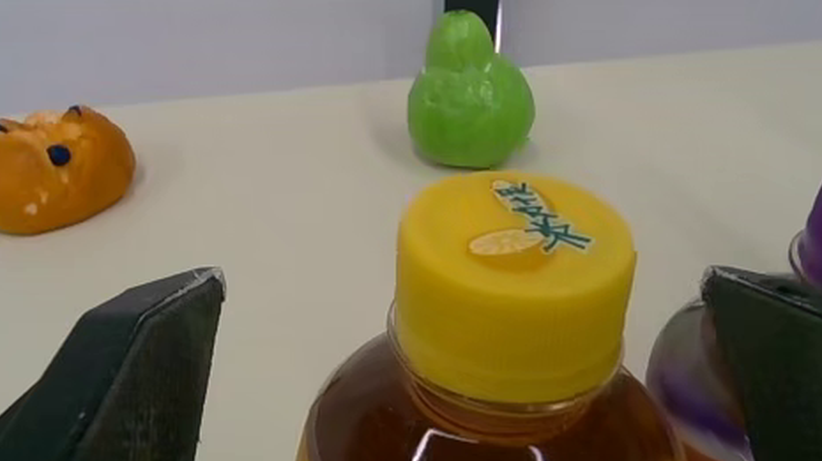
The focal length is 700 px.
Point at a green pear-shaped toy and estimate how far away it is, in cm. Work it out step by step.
Position in the image: (469, 98)
Opposite edges: (450, 165), (493, 47)
Size in the image = sqrt((493 - 450)^2 + (165 - 47)^2) = 126 px
Physical size ≈ 7.2 cm
Depth = focal length * physical size / size in the image = 700 * 7.2 / 126 = 40.0 cm
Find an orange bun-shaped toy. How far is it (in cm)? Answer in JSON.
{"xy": [41, 173], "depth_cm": 34.1}
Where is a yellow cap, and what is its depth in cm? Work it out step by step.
Position in the image: (517, 262)
Opposite edges: (396, 281), (627, 293)
Size in the image = sqrt((627 - 396)^2 + (293 - 281)^2) = 231 px
Physical size ≈ 2.5 cm
Depth = focal length * physical size / size in the image = 700 * 2.5 / 231 = 7.6 cm
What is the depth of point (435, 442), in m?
0.09
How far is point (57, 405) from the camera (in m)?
0.06
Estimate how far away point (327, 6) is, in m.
0.64
